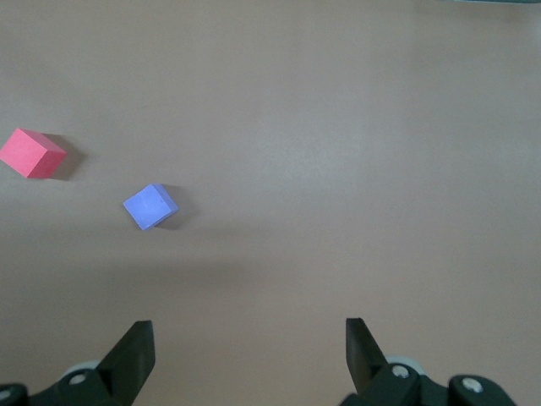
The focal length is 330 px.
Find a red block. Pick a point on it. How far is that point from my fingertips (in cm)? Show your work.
Where the fingertips would meet: pixel (251, 323), depth ~ 16.4 cm
Red block: pixel (29, 151), depth ~ 54.0 cm
Ahead = object depth - fingertip depth = 54.0 - 16.4 = 37.6 cm
Right of the fingertips ~ -39.5 cm
Down from the fingertips ~ -14.7 cm
Distance = sqrt(ahead**2 + right**2 + down**2) = sqrt(37.6**2 + (-39.5)**2 + (-14.7)**2) = 56.5 cm
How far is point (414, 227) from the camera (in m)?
0.640
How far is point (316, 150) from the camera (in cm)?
62.0
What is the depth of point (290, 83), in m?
0.609
